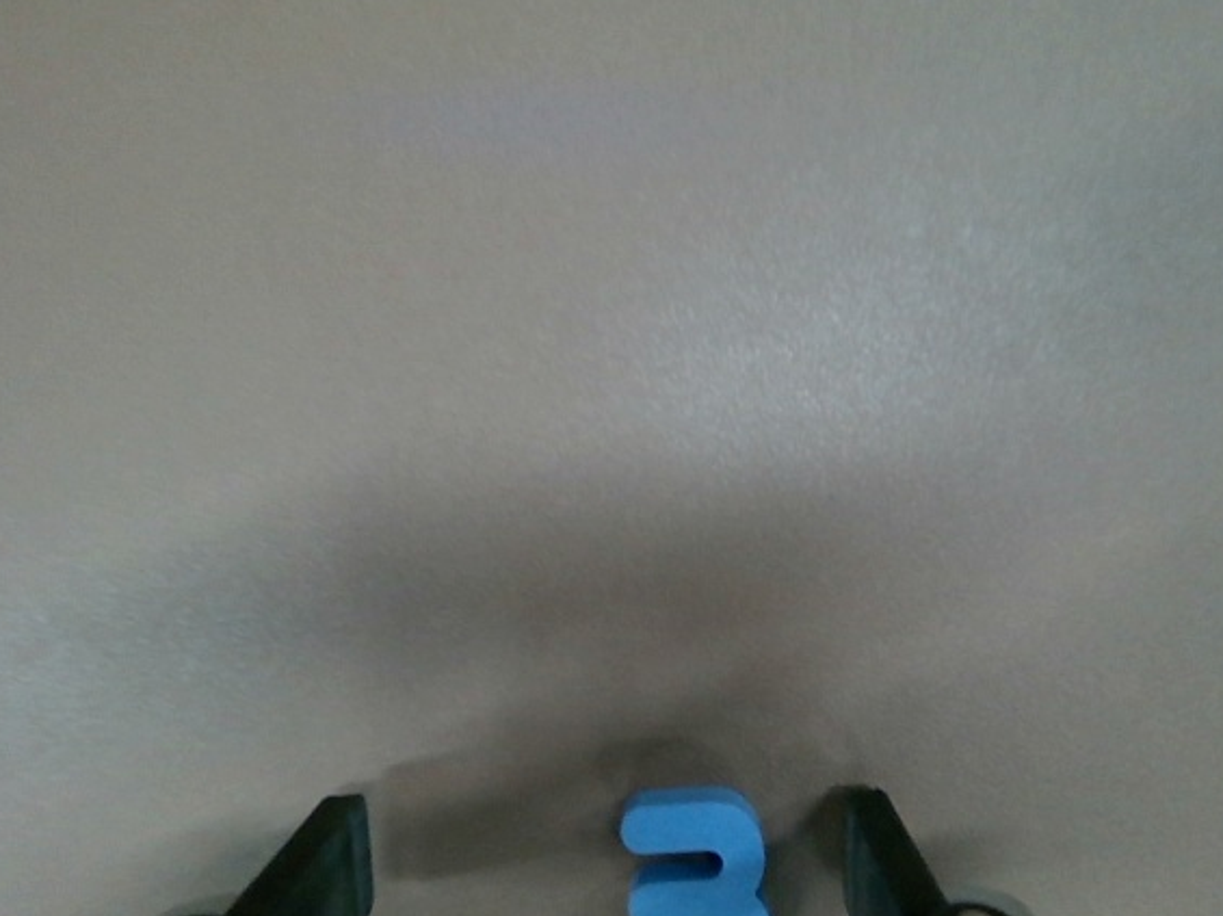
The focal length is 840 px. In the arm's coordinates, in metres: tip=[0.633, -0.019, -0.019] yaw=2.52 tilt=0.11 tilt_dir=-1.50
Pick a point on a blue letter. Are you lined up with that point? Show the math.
Blue letter: pixel (700, 893)
Spot straight below the gripper: (607, 808)
Offset right in the picture ≈ 0.018 m
Offset up in the picture ≈ -0.007 m
Picture right, in the arm's axes = (cos(yaw), sin(yaw)) = (cos(2.52), sin(2.52)) = (-0.813, 0.582)
Picture up, in the arm's axes = (-sin(yaw), cos(yaw)) = (-0.582, -0.813)
Move = offset right × picture right + offset up × picture up = 0.018 × (-0.813, 0.582) + (-0.007) × (-0.582, -0.813) = (-0.011, 0.016) m
Target = tip + move = (0.633, -0.019) + (-0.011, 0.016) = (0.622, -0.003) m
Length of the move = √((-0.011)² + 0.016²) = 0.019 m
Lined up (within 0.02 m)? 0.019 < 0.02, so yes
